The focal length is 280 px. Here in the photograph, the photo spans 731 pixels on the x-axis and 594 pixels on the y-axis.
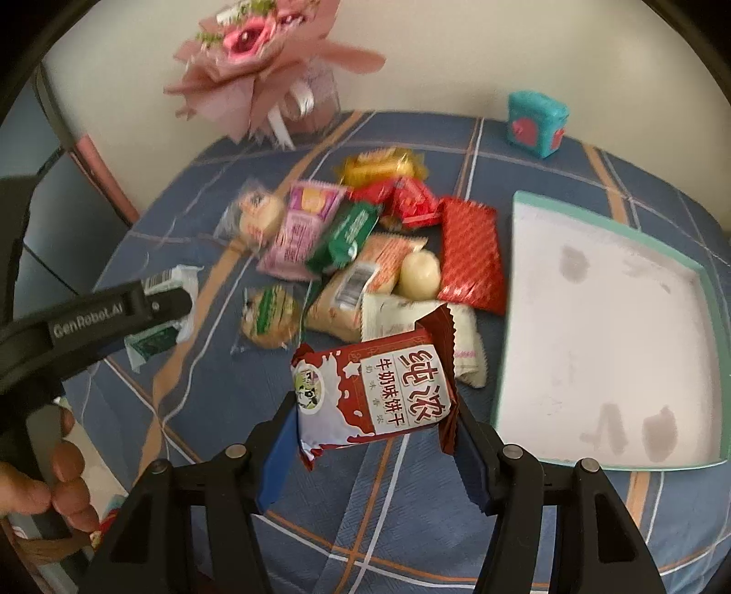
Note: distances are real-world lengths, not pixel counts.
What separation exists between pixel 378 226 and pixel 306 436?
217mm

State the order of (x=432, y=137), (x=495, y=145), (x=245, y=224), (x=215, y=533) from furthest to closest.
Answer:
(x=432, y=137), (x=495, y=145), (x=245, y=224), (x=215, y=533)

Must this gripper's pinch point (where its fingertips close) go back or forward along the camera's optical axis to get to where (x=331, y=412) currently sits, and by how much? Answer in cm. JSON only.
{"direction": "back", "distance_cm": 2.3}

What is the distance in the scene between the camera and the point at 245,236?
0.871 feet

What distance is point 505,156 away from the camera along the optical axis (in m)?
0.304

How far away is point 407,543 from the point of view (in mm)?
136

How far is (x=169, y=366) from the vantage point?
0.231 meters

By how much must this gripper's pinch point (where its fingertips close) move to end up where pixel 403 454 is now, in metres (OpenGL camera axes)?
(0.020, -0.050, -0.038)

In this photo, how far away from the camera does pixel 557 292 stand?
20.0 centimetres

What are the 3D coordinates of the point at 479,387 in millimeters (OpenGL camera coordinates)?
(75, -46, -180)

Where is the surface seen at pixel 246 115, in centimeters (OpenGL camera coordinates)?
(-18.0, 29.9, -29.8)

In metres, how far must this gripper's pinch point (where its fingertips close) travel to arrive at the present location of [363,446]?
0.065

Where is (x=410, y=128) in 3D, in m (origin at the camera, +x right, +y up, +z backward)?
(0.065, 0.312, -0.375)

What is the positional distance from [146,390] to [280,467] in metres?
0.254

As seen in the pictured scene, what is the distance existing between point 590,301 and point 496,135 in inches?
12.26

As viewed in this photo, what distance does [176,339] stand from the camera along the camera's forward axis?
0.523 ft

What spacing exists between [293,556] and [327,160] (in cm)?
44.6

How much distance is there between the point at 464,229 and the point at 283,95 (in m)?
0.276

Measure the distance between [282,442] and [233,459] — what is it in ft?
0.065

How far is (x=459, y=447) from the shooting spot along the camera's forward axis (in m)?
0.092

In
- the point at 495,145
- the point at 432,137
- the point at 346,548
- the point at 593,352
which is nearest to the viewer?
the point at 346,548

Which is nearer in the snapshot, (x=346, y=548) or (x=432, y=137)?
(x=346, y=548)

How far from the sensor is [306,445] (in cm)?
10.4

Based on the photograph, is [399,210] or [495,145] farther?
[495,145]

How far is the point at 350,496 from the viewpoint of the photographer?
0.516 feet

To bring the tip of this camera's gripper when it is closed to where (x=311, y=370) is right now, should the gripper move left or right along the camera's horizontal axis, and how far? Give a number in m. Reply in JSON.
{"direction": "left", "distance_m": 0.026}

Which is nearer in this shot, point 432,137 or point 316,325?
point 316,325
